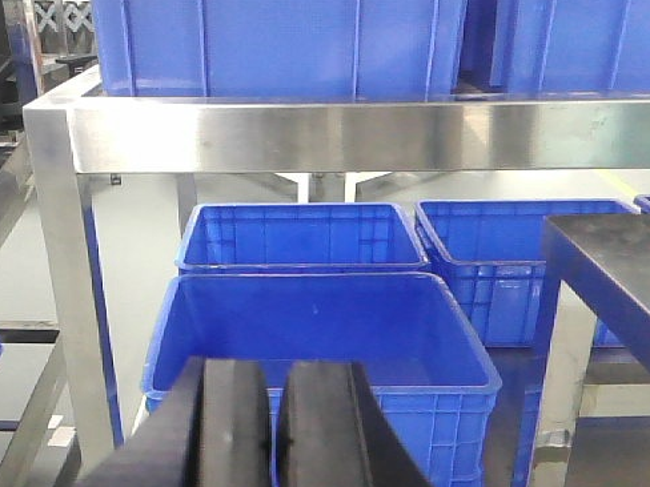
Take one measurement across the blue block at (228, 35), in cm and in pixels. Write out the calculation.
Real span: about 31.4 cm
Edges: (97, 35), (460, 35)
Apparent span = 460 - 97 = 363 px
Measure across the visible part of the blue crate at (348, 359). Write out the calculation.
Real span: about 44.6 cm
Edges: (165, 305), (493, 402)
Apparent span = sqrt((493 - 165)^2 + (402 - 305)^2) = 342 px
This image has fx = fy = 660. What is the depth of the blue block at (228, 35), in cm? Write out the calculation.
Distance from the camera = focal length * real span / apparent span = 660 * 31.4 / 363 = 57.1 cm
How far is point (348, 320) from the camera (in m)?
1.042
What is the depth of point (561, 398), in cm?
66.5
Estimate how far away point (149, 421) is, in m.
0.096
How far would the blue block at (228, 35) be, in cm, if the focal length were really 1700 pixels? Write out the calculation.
Distance from the camera = focal length * real span / apparent span = 1700 * 31.4 / 363 = 147.1 cm
